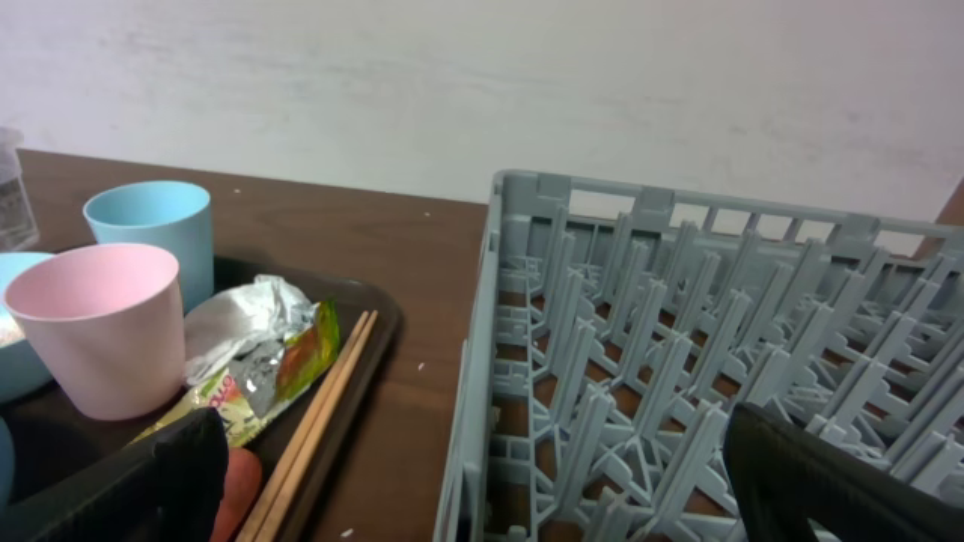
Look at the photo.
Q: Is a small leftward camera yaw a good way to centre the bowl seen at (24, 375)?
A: Yes.
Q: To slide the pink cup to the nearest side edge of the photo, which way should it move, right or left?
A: Left.
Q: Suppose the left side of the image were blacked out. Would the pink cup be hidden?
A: Yes.
